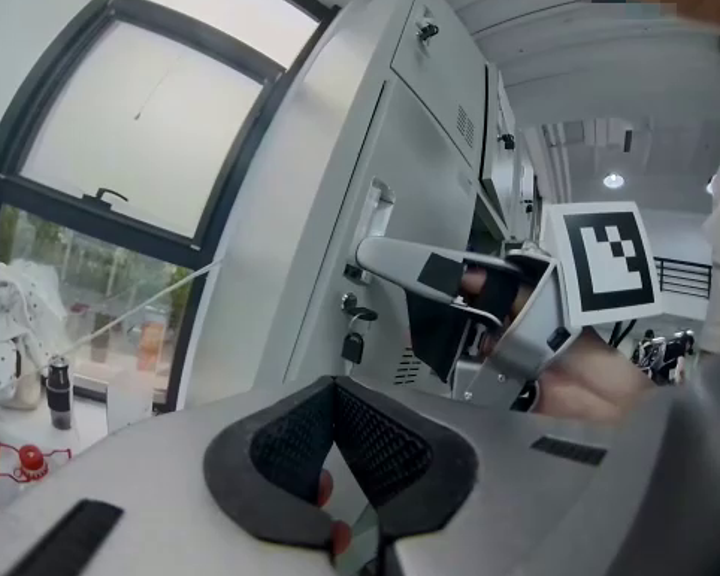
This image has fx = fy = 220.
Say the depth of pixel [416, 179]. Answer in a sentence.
I'd estimate 0.272 metres.
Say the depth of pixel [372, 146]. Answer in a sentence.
I'd estimate 0.213 metres.
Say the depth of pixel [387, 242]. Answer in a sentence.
I'd estimate 0.156 metres.
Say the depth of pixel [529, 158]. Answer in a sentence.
I'd estimate 0.732 metres.
